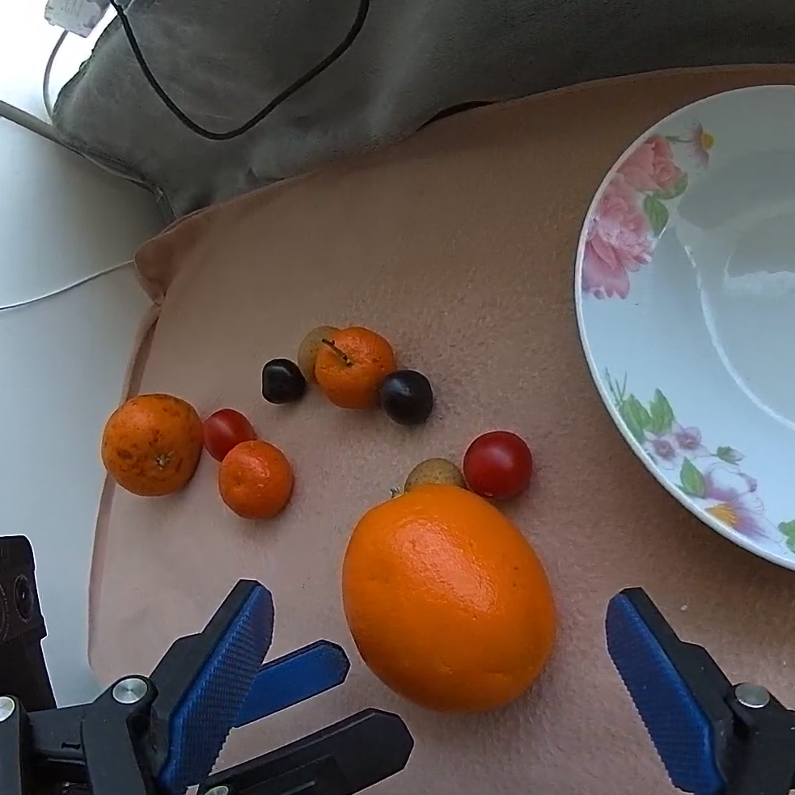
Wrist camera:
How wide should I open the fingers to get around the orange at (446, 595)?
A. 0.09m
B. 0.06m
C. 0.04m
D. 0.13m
B
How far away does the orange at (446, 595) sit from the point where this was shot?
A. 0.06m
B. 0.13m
B
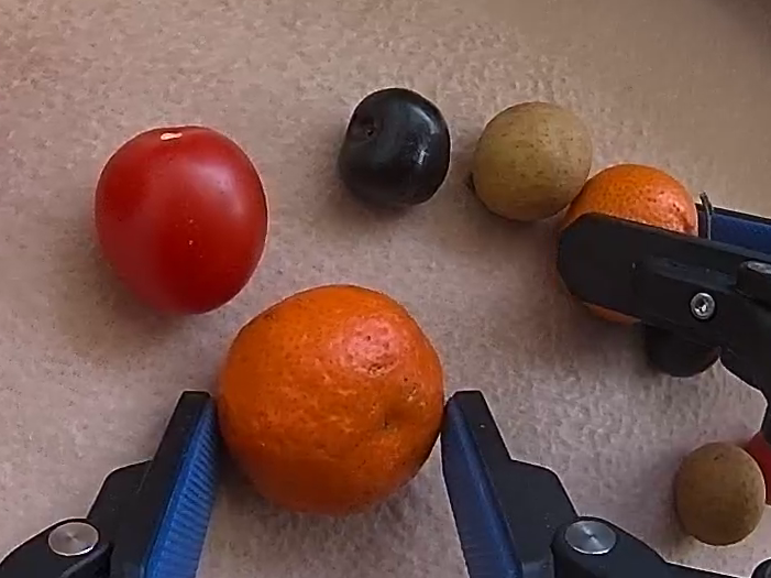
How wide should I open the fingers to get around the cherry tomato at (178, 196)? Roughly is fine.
0.03m.
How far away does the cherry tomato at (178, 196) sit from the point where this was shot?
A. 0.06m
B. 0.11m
B
